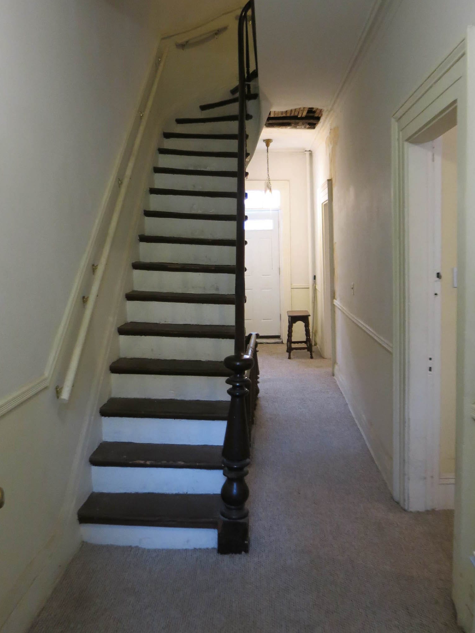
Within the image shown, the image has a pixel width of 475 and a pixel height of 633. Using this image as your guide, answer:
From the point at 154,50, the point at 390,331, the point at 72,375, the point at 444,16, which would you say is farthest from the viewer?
the point at 154,50

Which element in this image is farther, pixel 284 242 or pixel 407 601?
pixel 284 242

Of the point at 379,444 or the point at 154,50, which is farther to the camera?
the point at 154,50

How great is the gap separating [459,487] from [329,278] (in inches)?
138

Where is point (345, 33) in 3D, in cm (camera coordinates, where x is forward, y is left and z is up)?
(271, -65, 171)

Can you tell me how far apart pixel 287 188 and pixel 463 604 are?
18.7ft

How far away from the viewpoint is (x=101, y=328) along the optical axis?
8.24ft

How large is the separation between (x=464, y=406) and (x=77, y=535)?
1.76 metres

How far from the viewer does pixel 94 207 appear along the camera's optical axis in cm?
240

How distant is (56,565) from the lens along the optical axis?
1.94m

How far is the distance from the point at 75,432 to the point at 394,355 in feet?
5.27

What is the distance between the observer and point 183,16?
4393 millimetres

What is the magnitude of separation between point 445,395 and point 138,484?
1.62 metres

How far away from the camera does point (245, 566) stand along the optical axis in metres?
1.98

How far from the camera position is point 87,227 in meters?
2.31

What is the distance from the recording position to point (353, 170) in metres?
3.50

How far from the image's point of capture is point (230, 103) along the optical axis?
14.4 feet

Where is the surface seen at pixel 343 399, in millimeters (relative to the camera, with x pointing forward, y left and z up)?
(4139, -960, -747)

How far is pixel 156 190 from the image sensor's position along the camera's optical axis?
3.58m

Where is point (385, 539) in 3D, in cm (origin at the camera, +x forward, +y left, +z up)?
(214, -69, -103)

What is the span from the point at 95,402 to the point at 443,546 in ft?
5.85

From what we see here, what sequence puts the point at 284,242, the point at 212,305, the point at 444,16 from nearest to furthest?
the point at 444,16, the point at 212,305, the point at 284,242
